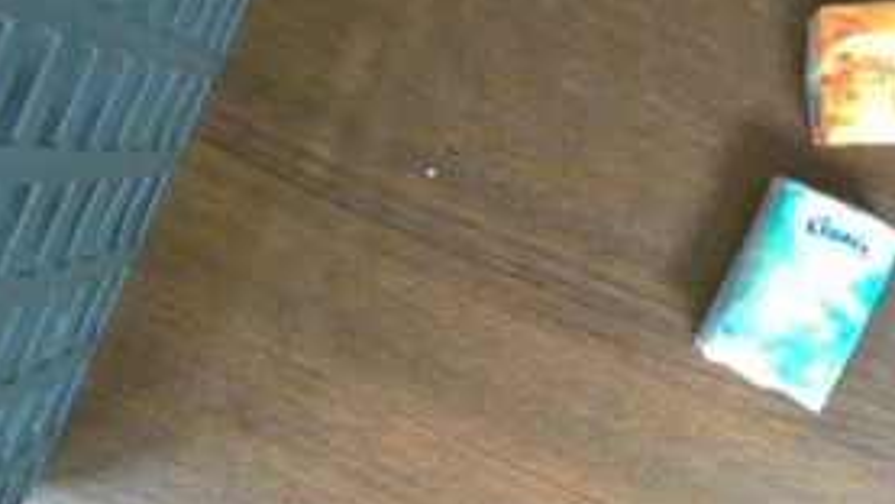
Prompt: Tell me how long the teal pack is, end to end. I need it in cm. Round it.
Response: 8

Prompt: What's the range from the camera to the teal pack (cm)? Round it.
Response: 39

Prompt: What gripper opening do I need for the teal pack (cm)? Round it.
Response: 5

